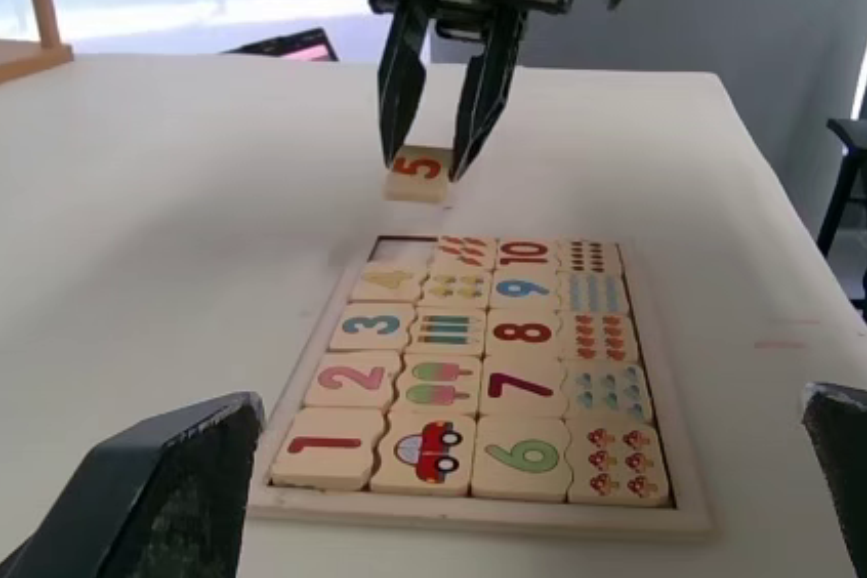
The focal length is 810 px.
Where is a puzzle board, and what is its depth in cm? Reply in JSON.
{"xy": [480, 384], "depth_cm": 27.2}
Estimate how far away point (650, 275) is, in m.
0.358
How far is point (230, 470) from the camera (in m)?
0.093
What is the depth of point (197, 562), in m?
0.081
